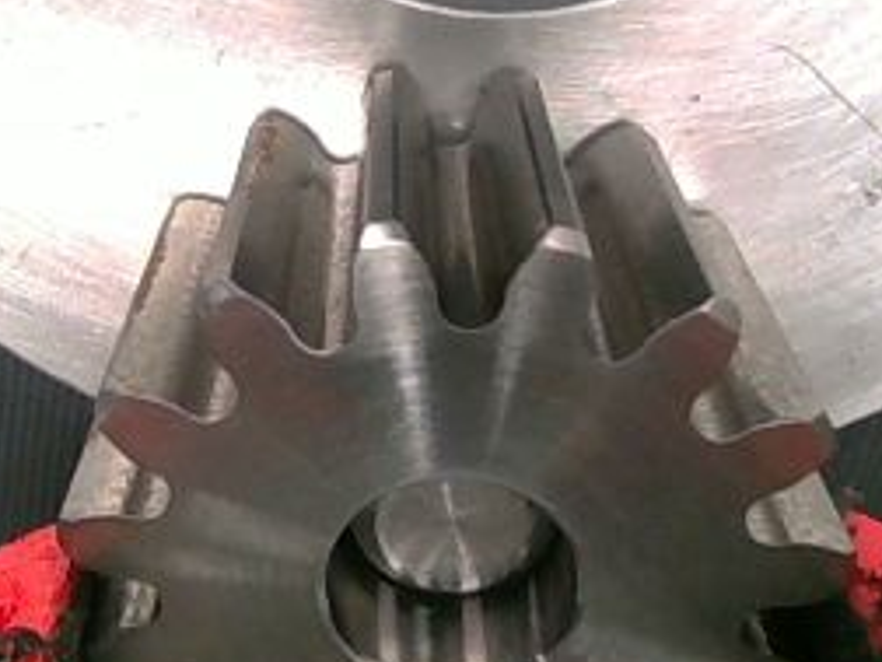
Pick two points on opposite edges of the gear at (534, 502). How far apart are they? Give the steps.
Actual size ≈ 4.4 cm
Opposite edges: (116, 349), (803, 601)
Apparent size = √((803 - 116)² + (601 - 349)²) = 732 px
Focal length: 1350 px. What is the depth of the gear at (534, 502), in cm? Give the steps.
Depth = focal length · actual size / apparent size = 1350 · 4.4 / 732 = 8.1 cm
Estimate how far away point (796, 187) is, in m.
0.11
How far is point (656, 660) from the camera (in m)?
0.08
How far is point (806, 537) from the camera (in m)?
0.08
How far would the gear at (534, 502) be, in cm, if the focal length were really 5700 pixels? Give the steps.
Depth = focal length · actual size / apparent size = 5700 · 4.4 / 732 = 34.3 cm
